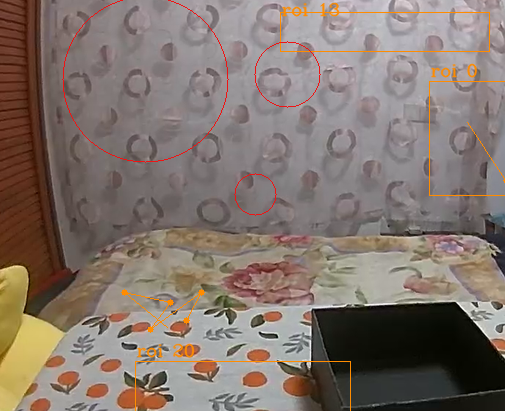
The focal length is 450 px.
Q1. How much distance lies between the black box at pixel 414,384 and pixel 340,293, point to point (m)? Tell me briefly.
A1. It's about 0.84 m.

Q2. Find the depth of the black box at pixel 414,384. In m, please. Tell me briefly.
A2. Depth: 0.33 m.

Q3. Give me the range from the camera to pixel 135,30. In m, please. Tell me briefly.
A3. It's roughly 2.07 m from the lens.

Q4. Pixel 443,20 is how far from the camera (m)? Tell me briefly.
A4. Depth: 2.00 m.

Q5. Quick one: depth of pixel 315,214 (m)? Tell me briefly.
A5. Somewhere near 2.25 m.

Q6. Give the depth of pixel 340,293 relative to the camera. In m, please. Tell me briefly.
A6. Close to 1.16 m.

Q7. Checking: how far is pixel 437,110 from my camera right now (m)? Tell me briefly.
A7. Somewhere near 2.09 m.

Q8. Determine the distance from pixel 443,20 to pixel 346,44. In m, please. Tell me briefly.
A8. They're about 0.51 m apart.

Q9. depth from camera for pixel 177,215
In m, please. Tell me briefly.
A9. Around 2.26 m.

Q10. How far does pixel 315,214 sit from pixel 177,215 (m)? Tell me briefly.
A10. Roughly 0.69 m in a straight line.

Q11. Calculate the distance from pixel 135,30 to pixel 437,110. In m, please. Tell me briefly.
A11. About 1.51 m, straight-line.

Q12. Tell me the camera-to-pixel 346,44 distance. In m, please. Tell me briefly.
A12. About 2.07 m from the camera.

